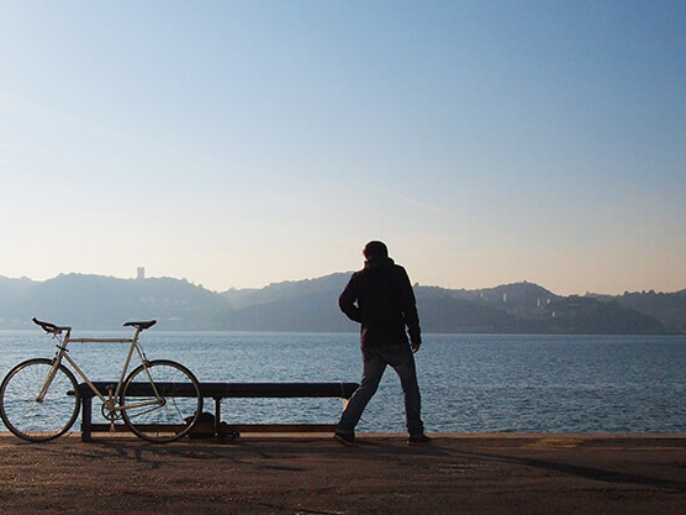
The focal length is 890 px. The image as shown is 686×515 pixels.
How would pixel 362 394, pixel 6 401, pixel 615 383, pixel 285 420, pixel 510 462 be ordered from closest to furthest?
pixel 510 462 < pixel 362 394 < pixel 285 420 < pixel 6 401 < pixel 615 383

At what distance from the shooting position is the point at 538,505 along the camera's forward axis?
6851 mm

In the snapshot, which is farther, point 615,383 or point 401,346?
point 615,383

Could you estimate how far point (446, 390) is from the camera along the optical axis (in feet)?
196

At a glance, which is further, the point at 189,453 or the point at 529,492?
the point at 189,453

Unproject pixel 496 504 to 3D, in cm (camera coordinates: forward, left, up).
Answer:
(685, -113, -184)

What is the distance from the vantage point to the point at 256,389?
36.7ft

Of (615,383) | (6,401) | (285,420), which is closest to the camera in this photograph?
(285,420)

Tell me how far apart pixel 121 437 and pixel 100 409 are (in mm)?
451

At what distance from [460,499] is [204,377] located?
72.8m

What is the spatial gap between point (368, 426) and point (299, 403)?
6.02 meters

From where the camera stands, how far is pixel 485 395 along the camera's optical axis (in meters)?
56.0

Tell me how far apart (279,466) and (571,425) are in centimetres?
3280

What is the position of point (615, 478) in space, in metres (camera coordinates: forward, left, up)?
(8.28, -2.38, -1.96)

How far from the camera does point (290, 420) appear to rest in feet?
99.2

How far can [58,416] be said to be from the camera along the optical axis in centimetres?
3611

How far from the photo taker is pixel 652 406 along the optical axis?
51.9m

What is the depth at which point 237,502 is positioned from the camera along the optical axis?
6.67 m

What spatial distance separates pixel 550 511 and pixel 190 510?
2588 mm

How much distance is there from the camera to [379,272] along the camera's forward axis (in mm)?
11290

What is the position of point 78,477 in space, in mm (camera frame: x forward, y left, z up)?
(7568, 2309, -1927)

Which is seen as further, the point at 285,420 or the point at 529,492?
the point at 285,420

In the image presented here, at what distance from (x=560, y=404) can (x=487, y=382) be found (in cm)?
1865
